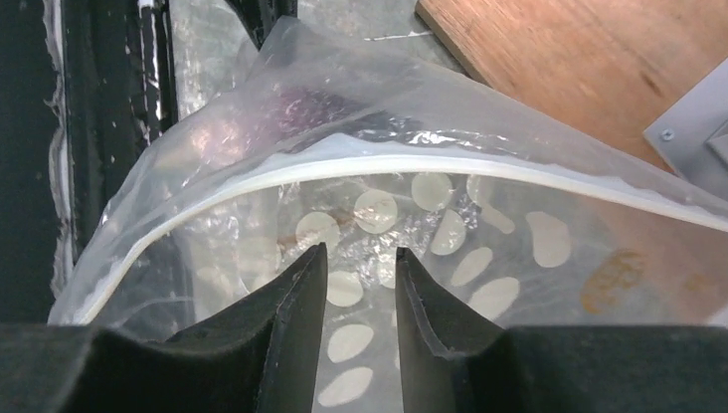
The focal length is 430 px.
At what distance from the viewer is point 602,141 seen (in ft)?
0.929

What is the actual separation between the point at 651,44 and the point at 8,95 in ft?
1.465

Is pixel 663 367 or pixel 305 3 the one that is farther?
pixel 305 3

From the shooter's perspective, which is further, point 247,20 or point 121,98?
point 121,98

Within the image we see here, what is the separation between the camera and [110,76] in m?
0.298

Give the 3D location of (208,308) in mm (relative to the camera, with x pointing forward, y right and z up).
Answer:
(271, -97, -63)

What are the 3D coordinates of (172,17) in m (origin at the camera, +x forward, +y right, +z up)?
(0.307, -0.136, 0.134)

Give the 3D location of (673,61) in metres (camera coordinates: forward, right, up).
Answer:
(0.299, 0.222, 0.104)

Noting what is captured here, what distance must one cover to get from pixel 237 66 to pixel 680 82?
1.033ft

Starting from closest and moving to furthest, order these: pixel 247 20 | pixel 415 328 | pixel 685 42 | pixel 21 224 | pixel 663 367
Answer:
pixel 663 367, pixel 415 328, pixel 247 20, pixel 21 224, pixel 685 42

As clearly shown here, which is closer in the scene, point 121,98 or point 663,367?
point 663,367

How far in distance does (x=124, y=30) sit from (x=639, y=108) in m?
0.365

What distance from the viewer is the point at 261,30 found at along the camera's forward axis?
189mm

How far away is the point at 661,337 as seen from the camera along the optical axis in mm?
33

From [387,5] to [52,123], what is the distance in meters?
0.243

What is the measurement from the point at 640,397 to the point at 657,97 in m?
0.337

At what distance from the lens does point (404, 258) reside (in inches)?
5.10

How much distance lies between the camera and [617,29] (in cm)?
30.2

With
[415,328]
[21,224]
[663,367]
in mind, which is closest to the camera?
[663,367]

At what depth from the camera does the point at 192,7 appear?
0.308 meters

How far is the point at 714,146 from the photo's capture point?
283 mm

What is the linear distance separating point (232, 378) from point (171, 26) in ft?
1.038

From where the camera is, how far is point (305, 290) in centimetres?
10.6
